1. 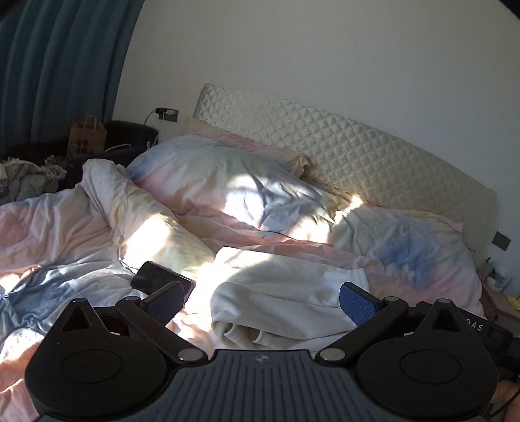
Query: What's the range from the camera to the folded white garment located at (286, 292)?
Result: 47.4 cm
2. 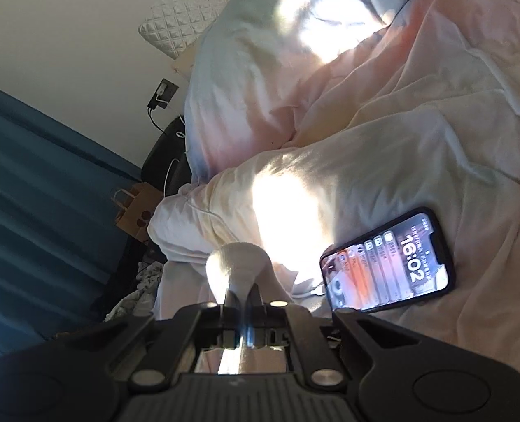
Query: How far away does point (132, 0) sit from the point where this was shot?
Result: 91.9 cm
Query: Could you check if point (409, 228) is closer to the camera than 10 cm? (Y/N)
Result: N
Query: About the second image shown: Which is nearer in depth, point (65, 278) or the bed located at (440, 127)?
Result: the bed located at (440, 127)
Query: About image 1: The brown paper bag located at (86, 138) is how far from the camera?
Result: 123.1 cm
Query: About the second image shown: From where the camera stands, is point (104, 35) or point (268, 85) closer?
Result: point (268, 85)
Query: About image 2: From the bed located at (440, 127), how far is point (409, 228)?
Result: 9.8 cm
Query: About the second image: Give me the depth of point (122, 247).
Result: 160.8 cm
